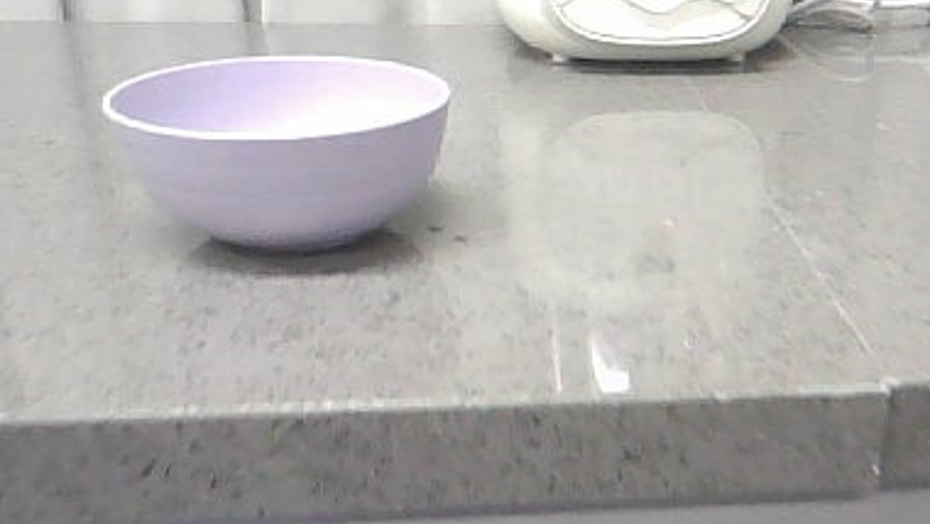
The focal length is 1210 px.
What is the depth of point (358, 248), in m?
0.504
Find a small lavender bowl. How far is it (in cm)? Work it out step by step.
Position in the image: (275, 150)
Endpoints: (130, 154), (436, 154)
Size in pixels = 436 - 130 = 306 px
True size: about 11.4 cm
Distance = focal length * true size / size in pixels = 1210 * 11.4 / 306 = 45.1 cm
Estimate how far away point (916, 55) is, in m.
0.876
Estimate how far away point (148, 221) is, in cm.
53.0
